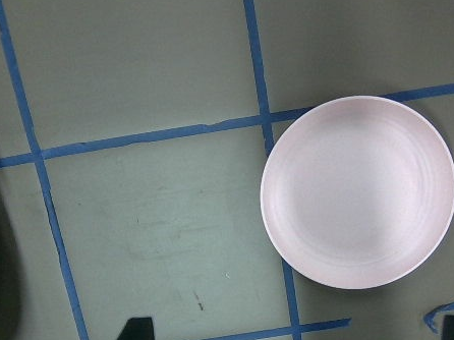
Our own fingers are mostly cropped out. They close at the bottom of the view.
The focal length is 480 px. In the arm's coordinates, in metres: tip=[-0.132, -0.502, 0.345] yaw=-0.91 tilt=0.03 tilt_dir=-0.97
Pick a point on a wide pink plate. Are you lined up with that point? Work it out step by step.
Wide pink plate: at (359, 177)
Where the gripper would land: (273, 183)
Offset right in the image: about 0.090 m
Offset up in the image: about 0.002 m
Image right, in the arm's axes = (cos(yaw), sin(yaw)) = (cos(-0.91), sin(-0.91)) = (0.614, -0.790)
Image up, in the arm's axes = (-sin(yaw), cos(yaw)) = (0.790, 0.614)
Move = offset right * image right + offset up * image up = 0.090 * (0.614, -0.790) + 0.002 * (0.790, 0.614) = (0.057, -0.070) m
Goal = tip + move = (-0.132, -0.502) + (0.057, -0.070) = (-0.075, -0.572) m
Length of the move = sqrt(0.057^2 + (-0.070)^2) = 0.090 m
Lined up (within 0.02 m)? 0.090 >= 0.02, so no
